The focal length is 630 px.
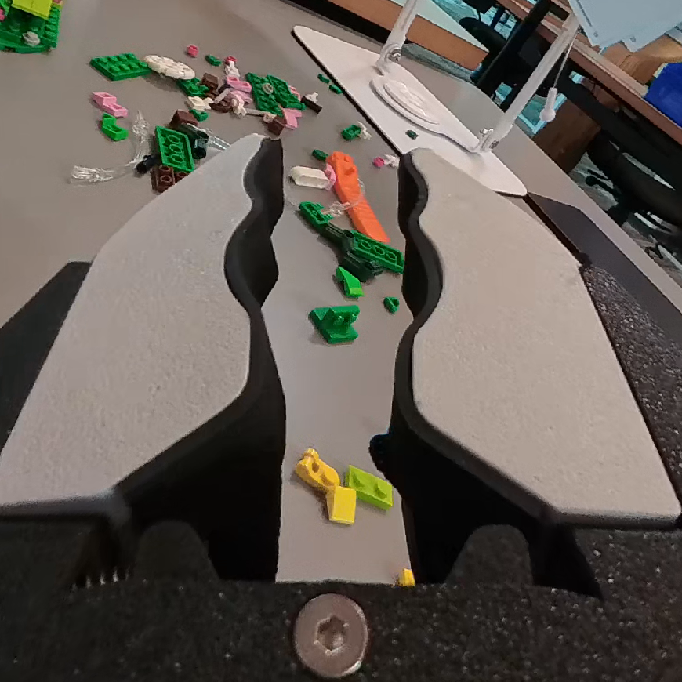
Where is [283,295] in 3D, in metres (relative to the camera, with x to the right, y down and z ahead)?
(-0.024, -0.022, 0.264)

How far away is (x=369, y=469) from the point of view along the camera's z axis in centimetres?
22.8

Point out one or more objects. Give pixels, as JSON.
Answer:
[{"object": "loose bricks", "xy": [205, 99]}]

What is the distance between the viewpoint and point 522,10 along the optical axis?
1968mm

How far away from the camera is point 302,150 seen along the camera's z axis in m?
0.370

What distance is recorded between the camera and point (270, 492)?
0.194m

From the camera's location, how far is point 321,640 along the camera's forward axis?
0.058m

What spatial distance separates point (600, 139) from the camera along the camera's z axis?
2789mm

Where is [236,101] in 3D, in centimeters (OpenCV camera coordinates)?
(-6.2, -14.3, 34.9)

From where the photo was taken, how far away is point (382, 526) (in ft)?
0.705

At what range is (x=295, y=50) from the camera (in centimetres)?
49.5
